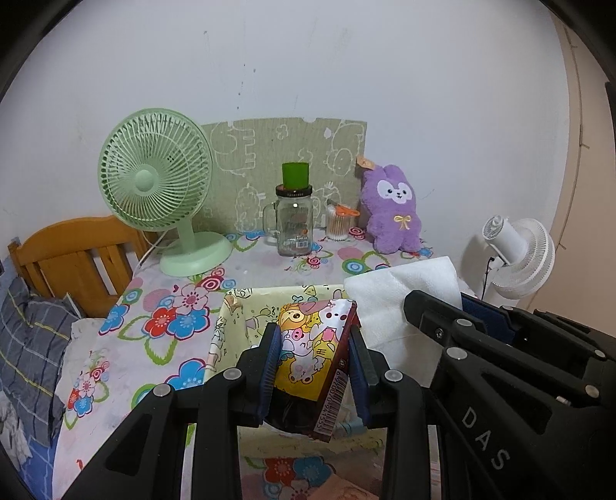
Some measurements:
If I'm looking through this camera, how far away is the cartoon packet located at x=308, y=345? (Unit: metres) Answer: around 0.108 m
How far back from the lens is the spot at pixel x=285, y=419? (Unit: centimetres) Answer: around 8.8 cm
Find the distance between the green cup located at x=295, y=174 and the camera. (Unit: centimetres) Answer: around 41.4 cm
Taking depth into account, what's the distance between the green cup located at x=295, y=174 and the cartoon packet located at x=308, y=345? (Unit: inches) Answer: around 14.7 in
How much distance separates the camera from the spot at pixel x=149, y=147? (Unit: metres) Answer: around 0.254 m
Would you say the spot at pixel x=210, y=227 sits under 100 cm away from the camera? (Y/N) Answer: Y
